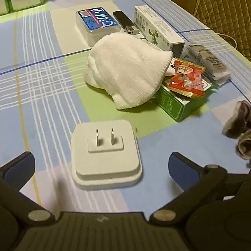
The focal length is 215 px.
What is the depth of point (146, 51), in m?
0.23
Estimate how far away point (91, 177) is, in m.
0.19
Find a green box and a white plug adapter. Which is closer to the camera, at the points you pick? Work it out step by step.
Green box: at (180, 104), depth ≈ 22.8 cm
White plug adapter: at (106, 154), depth ≈ 19.3 cm
Compare the depths: 19.3 < 22.8
Closer to the camera: white plug adapter
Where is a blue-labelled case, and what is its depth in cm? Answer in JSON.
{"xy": [98, 23], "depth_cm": 33.6}
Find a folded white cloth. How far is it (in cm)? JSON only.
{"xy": [127, 68], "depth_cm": 23.5}
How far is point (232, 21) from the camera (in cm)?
69.9
